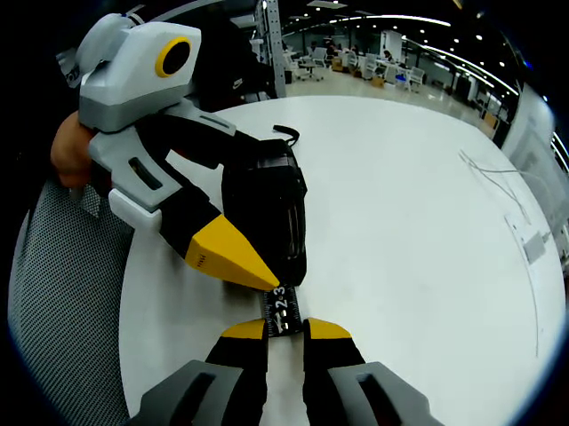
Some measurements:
Prompt: how far away is the surface at (412, 120) from the camera in this shot
Use a full sentence.
Response: The surface at (412, 120) sits 12.1 inches from the camera.

Prompt: The surface at (345, 247) or the surface at (274, 86): which one is farther away from the camera? Use a full sentence.
Response: Seen from the camera, of the surface at (345, 247) and the surface at (274, 86) the further one is the surface at (274, 86).

Prompt: In terms of depth, which comes first from the camera: the surface at (375, 123) or the surface at (156, 310)? Use a full sentence.
Response: Of the surface at (375, 123) and the surface at (156, 310), the shallower in depth is the surface at (156, 310).

